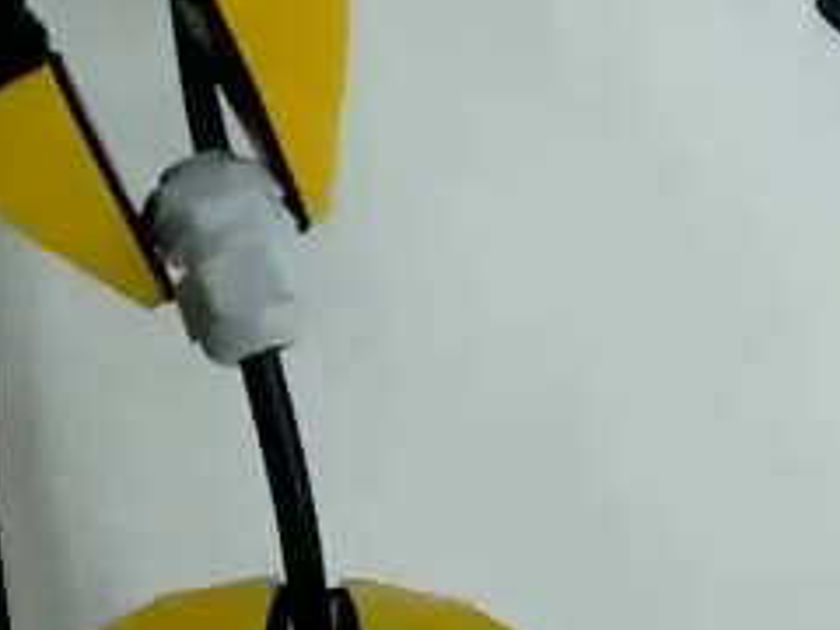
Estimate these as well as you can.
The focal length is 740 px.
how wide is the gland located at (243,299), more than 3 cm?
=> no
